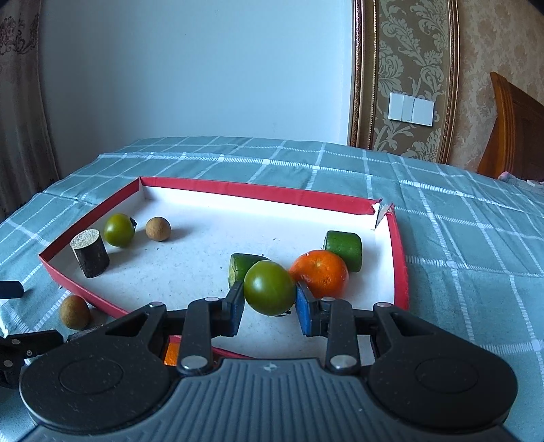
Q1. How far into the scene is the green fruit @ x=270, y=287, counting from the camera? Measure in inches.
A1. ~4.9in

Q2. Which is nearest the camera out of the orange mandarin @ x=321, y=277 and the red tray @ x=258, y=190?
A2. the orange mandarin

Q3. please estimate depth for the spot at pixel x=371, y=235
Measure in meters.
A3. ~0.251m

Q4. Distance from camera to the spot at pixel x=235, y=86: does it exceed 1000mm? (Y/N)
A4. N

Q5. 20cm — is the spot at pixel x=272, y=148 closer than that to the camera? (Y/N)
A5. N

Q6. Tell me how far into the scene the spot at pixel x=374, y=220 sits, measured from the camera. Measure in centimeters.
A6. ~25.7cm

